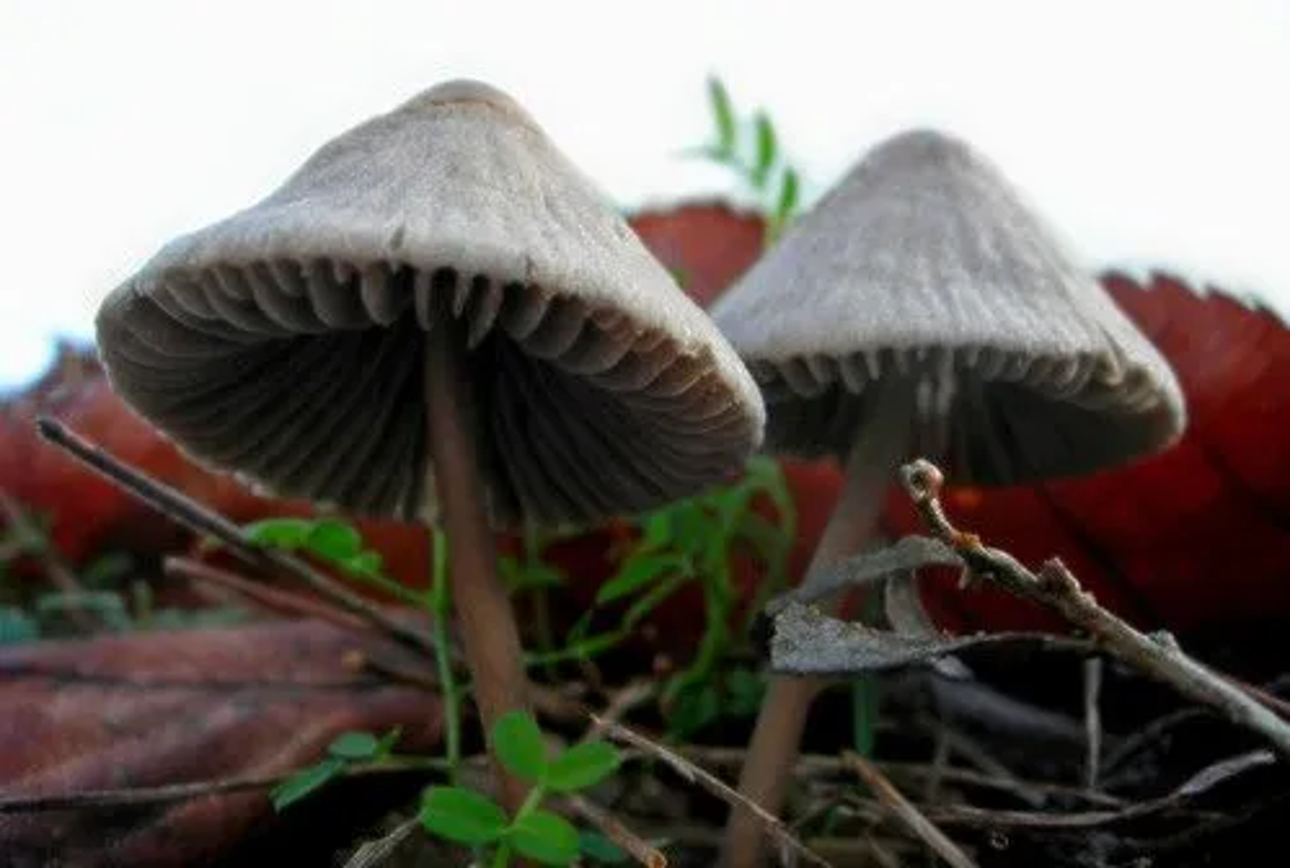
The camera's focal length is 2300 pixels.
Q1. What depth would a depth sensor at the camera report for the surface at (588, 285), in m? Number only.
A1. 0.079

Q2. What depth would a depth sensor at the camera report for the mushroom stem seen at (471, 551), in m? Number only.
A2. 0.095

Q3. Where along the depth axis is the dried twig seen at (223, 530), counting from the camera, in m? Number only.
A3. 0.097

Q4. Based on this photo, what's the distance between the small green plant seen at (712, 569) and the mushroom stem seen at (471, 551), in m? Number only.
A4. 0.015

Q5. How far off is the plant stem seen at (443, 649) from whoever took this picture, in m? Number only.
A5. 0.098

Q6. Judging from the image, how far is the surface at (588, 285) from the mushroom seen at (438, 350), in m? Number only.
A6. 0.016

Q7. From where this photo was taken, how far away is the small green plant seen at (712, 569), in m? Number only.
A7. 0.106

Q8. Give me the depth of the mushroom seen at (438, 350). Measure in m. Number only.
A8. 0.094

